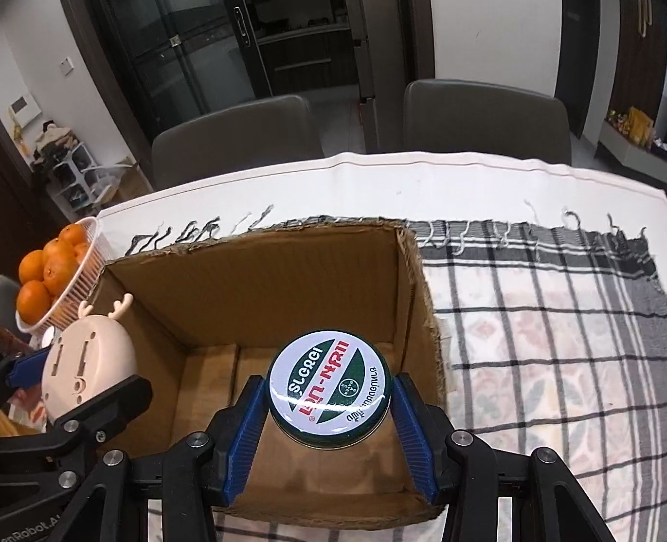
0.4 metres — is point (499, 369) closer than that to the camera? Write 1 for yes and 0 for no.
1

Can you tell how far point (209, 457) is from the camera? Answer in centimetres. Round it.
7 centimetres.

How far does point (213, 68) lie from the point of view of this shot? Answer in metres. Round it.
1.11 metres from the camera.

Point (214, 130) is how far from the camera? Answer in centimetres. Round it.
Its depth is about 51 centimetres.

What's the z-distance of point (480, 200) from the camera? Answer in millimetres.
It's about 387 millimetres away.

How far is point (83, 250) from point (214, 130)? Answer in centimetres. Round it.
That's roughly 33 centimetres.

